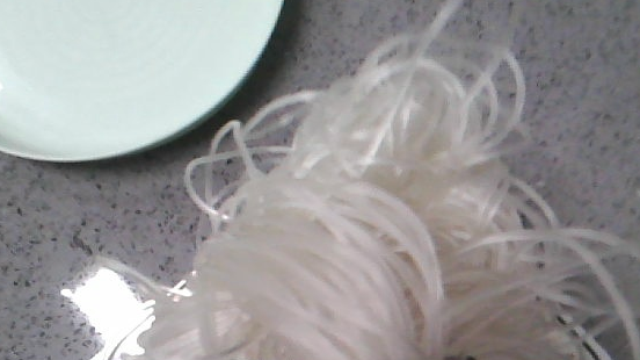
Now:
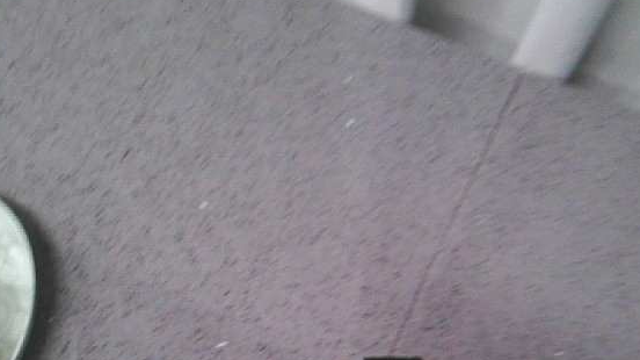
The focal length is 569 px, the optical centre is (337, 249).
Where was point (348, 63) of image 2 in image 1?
out of view
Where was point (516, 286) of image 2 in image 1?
out of view
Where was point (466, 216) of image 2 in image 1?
out of view
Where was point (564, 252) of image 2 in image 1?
out of view
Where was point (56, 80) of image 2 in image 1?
out of view
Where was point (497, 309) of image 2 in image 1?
out of view
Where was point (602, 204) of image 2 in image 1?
out of view
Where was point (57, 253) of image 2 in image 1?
out of view
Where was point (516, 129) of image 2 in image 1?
out of view
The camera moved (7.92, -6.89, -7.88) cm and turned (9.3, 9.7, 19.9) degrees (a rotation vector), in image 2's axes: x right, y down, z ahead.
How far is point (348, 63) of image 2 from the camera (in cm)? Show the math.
Same point in image 1: out of view, so can't triangulate
Depth by eye: about 43.0 cm
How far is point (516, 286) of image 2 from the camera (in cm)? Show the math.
Same point in image 1: out of view, so can't triangulate
Depth by eye: about 36.6 cm
